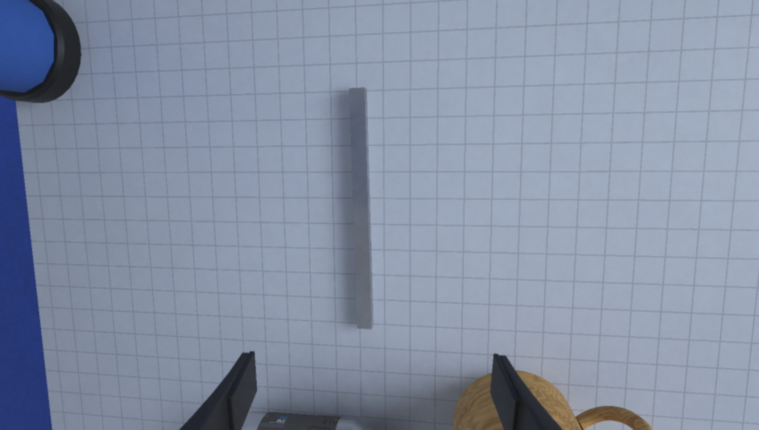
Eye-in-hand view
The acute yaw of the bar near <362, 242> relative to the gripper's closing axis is 88 deg.
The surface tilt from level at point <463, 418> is 89 deg.
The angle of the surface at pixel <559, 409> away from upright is 1 deg.
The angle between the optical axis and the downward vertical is 12 deg.
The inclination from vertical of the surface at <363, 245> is 90 deg.
